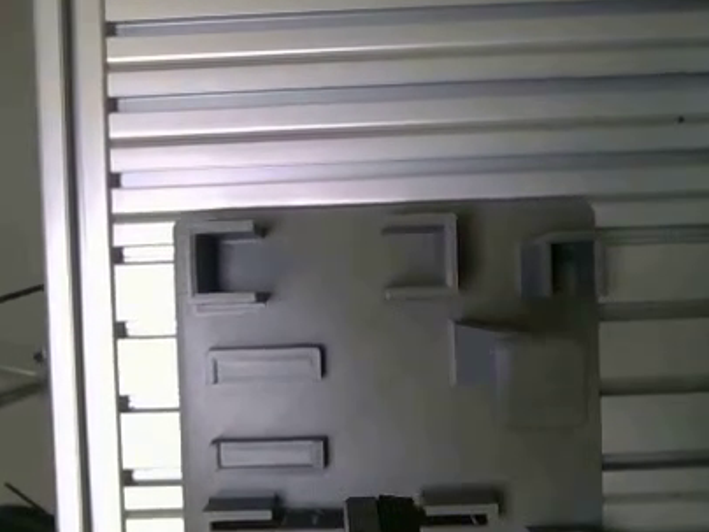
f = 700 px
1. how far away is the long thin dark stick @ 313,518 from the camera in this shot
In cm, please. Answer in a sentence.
The range from the camera to the long thin dark stick @ 313,518 is 34.2 cm.
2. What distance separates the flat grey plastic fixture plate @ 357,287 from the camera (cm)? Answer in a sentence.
The flat grey plastic fixture plate @ 357,287 has a depth from the camera of 35.6 cm.
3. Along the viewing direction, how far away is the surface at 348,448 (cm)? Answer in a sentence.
The estimated depth of the surface at 348,448 from the camera is 35.1 cm.
